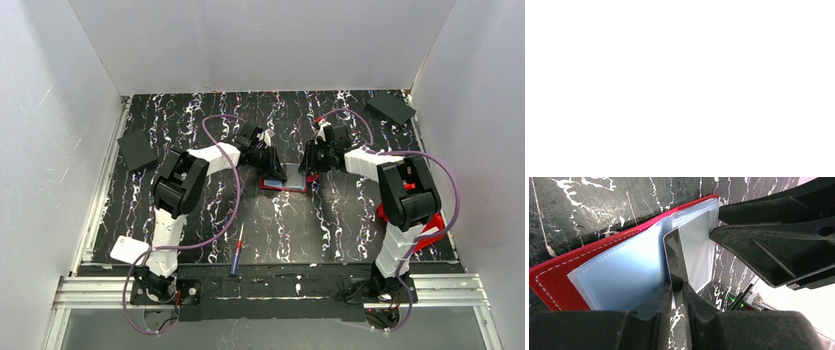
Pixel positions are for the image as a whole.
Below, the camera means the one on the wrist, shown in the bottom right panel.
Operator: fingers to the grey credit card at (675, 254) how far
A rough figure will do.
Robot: My estimate: 0.04 m.
